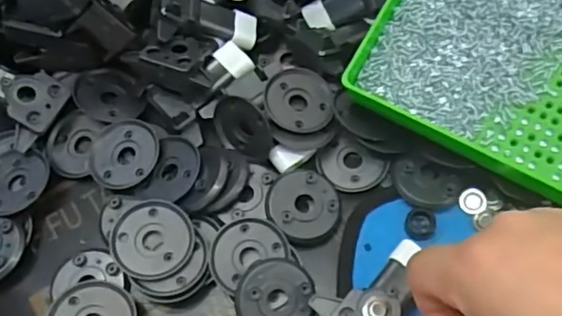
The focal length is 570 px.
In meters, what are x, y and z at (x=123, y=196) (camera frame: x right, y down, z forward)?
(-0.091, 0.022, 0.339)

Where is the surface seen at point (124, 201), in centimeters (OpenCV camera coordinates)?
(-9.0, 2.5, 33.8)

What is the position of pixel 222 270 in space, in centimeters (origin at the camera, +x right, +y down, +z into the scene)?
(-3.1, 6.0, 30.9)

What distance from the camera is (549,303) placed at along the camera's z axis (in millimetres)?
198

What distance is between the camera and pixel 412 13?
323mm

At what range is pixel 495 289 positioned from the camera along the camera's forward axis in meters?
0.210

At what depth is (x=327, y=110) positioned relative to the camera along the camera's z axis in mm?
340

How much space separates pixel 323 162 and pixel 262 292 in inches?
3.39

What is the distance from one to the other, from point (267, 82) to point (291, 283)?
11.9 cm

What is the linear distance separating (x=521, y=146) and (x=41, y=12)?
0.889 feet

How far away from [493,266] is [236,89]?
18.7cm

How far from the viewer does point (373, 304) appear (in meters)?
0.281

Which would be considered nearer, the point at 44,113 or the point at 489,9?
the point at 489,9

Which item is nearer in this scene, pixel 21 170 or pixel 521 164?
pixel 521 164

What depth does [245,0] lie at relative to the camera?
1.245 ft

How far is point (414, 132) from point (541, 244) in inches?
4.83

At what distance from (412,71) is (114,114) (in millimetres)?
179

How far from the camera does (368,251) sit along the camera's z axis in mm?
316

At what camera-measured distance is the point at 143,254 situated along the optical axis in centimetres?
31.0

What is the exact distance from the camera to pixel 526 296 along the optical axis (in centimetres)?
20.3
